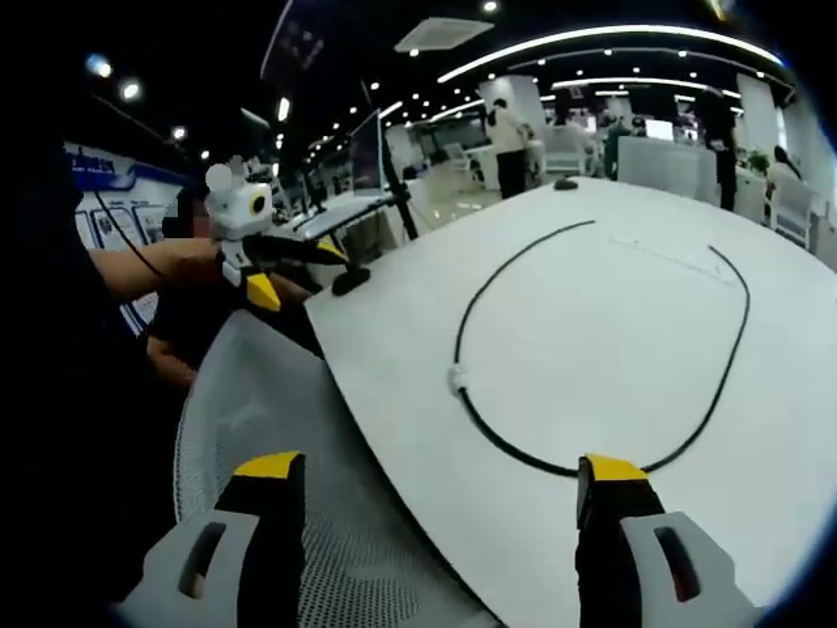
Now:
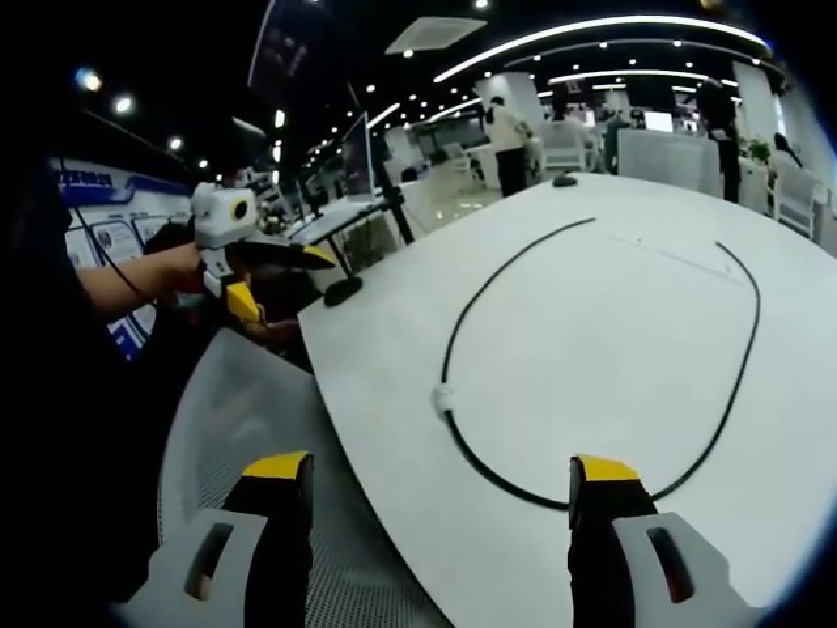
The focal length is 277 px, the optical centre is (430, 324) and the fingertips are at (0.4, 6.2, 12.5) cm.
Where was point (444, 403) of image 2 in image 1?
[458, 382]
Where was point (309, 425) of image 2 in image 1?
[323, 405]
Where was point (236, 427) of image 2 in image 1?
[253, 405]
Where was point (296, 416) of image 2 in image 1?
[310, 396]
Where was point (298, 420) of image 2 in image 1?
[313, 400]
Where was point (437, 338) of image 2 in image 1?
[446, 325]
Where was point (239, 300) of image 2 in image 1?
[260, 290]
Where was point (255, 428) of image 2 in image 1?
[272, 407]
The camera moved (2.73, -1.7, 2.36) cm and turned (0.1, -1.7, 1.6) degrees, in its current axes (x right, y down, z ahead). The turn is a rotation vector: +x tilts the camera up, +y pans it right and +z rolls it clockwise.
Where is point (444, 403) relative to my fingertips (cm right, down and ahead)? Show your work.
Same point in image 1: (458, 382)
Lens distortion: small
Corrected for the turn = (458, 382) rotated by (-0.1, 1.7, -1.6) degrees = (468, 382)
Shift in x = 468 - 444 = 24 px
Pixels from centre = 468 - 430 = 38 px
Depth = (focal length * move right - pixels from centre * move ahead) / shift = (277 * 2.73 - 38 * 2.36) / 24 = (756.21 - 89.68) / 24 = 666.53 / 24 = 27.8 cm
Right of the camera ~ 1.4 cm
Down from the camera ~ 8.1 cm
From the fingertips = (right, down, depth) - fingertips = (1.4, 8.1, 27.8) - (0.4, 6.2, 12.5) = (1.0, 1.9, 15.3) cm
Between the fingers? no
